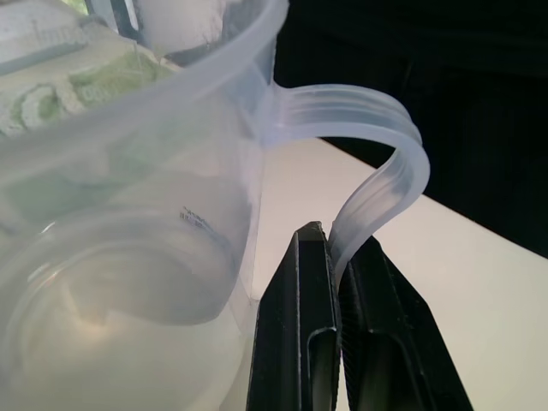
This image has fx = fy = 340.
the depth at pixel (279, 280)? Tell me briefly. Relative to the camera, pixel (279, 280) sits at a depth of 6.9 centimetres.
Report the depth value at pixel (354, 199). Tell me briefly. The distance from the camera to pixel (354, 199) is 8.0 centimetres.
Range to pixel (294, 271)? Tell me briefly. Looking through the camera, pixel (294, 271) is about 6.9 centimetres away.
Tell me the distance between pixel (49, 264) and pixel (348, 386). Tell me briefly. Going straight from pixel (49, 264) to pixel (348, 386) covers 12.6 centimetres.
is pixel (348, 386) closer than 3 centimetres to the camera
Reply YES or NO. NO
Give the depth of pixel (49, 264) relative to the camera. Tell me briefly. The camera is separated from pixel (49, 264) by 13.5 centimetres.
